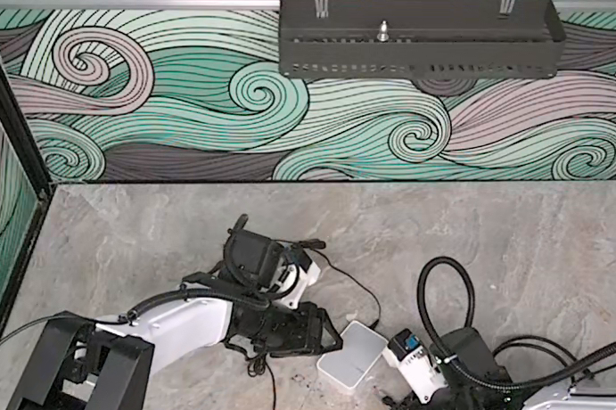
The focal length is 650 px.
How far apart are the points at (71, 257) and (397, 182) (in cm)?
61.9
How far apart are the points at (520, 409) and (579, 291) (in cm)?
49.3
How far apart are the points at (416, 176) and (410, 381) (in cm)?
53.7
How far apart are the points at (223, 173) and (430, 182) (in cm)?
40.6
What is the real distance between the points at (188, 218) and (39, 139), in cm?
31.7
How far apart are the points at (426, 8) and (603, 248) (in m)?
0.531
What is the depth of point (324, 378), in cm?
97.0
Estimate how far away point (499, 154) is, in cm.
125.0
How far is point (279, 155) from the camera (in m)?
1.244
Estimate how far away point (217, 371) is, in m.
0.991
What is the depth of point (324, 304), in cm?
107.3
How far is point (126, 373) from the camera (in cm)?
51.2
